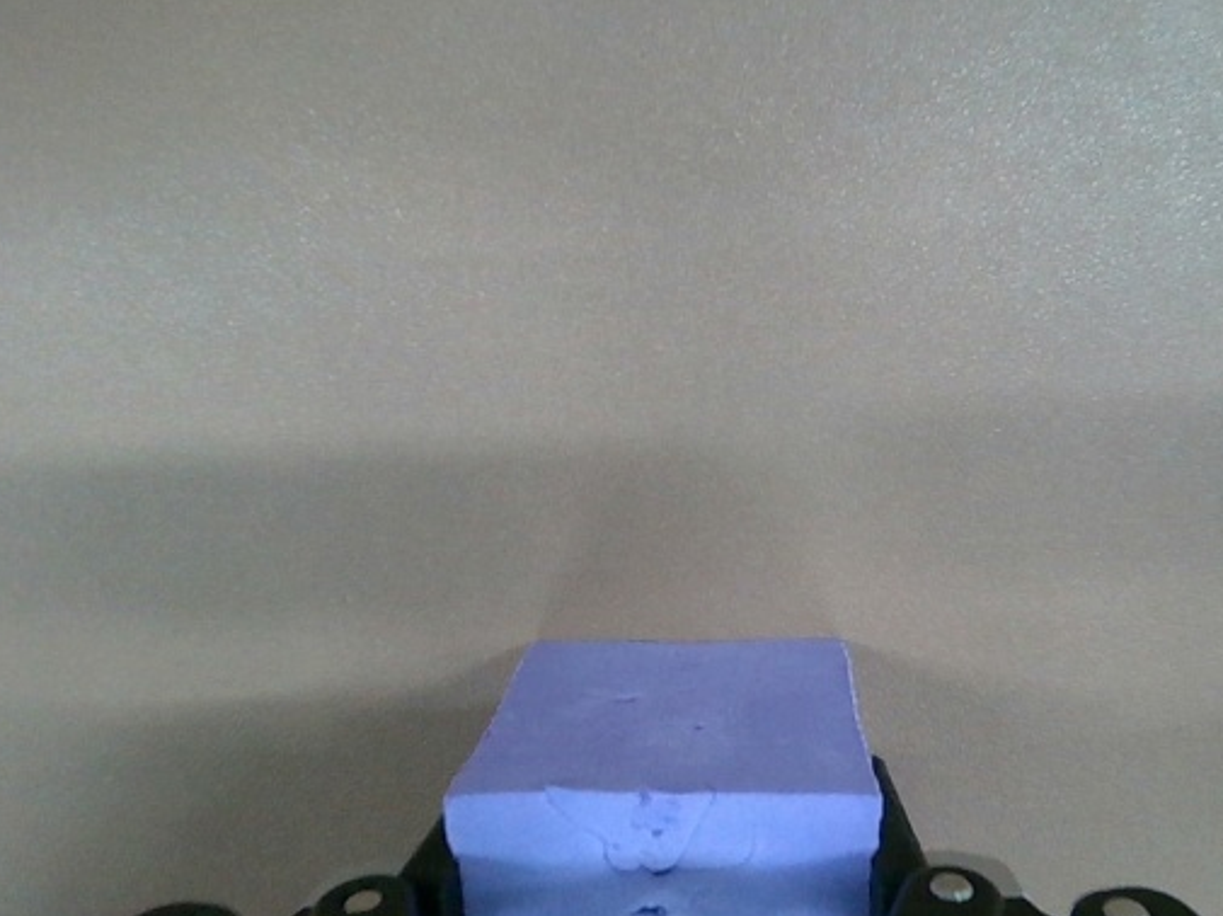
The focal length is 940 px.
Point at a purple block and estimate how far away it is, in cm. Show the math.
Pixel: (664, 808)
Endpoints: (449, 838), (875, 838)
Span in the image = 875 − 449 = 426 px
Real span ≈ 5.6 cm
Distance = focal length × real span / span in the image = 940 × 5.6 / 426 = 12.4 cm
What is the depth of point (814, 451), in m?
0.173
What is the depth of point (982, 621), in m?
0.179
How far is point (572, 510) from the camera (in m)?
0.172
